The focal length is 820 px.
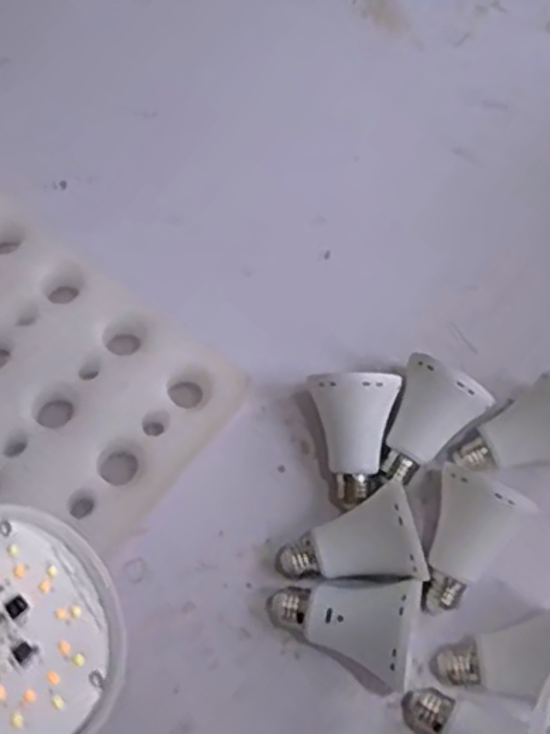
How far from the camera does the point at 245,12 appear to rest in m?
0.74

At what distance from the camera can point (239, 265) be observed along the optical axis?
647 mm

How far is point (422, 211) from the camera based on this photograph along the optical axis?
0.68 metres

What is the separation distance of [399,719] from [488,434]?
0.19m

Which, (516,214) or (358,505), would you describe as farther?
(516,214)

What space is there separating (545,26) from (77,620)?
717mm

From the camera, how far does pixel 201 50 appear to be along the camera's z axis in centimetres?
71.9

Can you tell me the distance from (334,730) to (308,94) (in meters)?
0.50

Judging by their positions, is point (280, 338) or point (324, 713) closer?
point (324, 713)

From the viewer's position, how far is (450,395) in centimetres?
56.3

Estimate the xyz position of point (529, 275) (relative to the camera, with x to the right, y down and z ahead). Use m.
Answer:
(0.206, -0.075, 0.658)

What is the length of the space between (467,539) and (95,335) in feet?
0.94

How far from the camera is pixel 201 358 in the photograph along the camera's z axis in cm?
57.9

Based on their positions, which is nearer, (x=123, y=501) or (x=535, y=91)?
(x=123, y=501)

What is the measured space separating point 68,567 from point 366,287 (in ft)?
1.44

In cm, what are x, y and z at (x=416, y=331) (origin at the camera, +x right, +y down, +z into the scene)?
(11.1, -2.9, 64.3)

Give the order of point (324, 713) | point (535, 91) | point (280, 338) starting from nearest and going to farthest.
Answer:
point (324, 713) → point (280, 338) → point (535, 91)

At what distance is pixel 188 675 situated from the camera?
0.53 m

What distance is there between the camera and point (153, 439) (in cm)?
55.5

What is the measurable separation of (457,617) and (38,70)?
54.6 centimetres

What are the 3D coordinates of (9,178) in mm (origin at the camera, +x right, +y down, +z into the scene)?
(-213, -151, 646)

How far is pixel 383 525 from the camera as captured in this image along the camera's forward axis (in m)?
0.55

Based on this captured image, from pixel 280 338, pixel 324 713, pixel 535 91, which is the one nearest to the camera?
pixel 324 713
